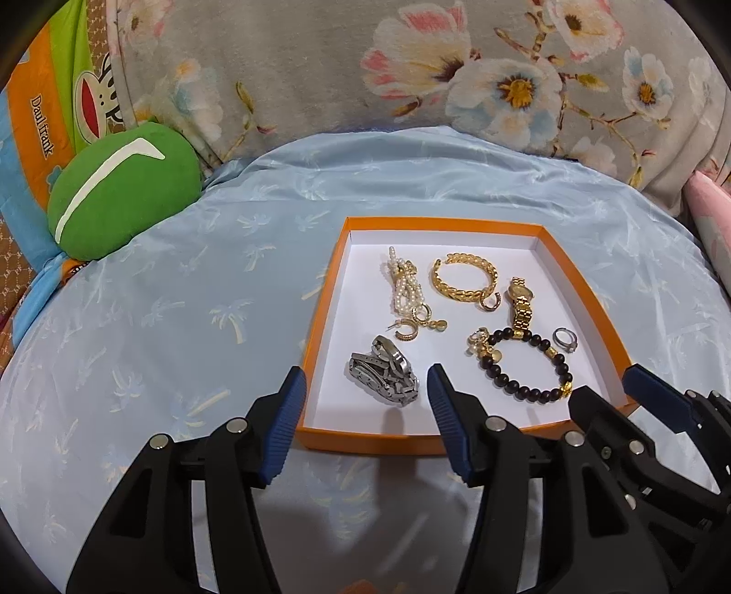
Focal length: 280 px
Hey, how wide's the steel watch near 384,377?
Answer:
0.04 meters
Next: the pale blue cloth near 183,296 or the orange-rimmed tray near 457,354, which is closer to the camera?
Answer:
The orange-rimmed tray
